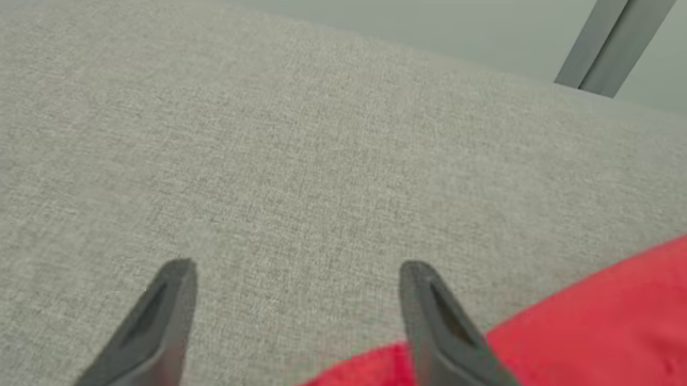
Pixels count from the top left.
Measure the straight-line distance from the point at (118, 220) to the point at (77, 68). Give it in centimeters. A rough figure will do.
12 cm.
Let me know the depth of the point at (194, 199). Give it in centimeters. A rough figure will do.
19 cm.
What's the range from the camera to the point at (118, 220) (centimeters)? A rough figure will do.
18 cm.
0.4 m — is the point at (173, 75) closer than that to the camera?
Yes.
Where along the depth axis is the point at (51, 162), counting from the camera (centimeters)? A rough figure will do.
20 cm.
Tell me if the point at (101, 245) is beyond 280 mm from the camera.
No.
